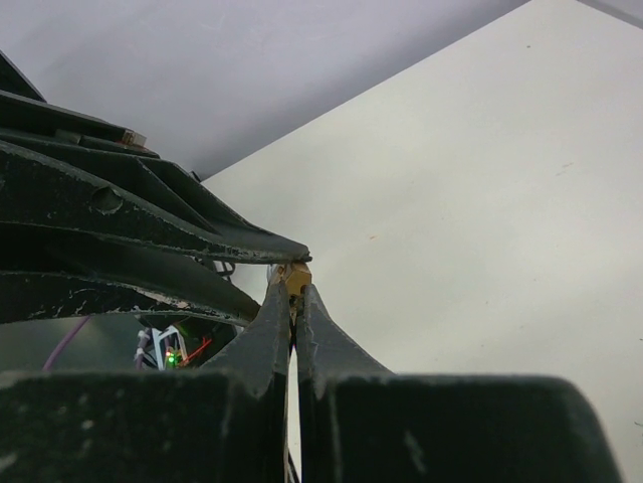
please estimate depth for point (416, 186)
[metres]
0.613 metres
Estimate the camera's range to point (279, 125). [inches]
31.1 inches
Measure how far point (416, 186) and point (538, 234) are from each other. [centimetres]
16.7 centimetres
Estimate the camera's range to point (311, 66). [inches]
29.0 inches
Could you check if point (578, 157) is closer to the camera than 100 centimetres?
yes
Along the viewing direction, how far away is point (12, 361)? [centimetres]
65.1 centimetres
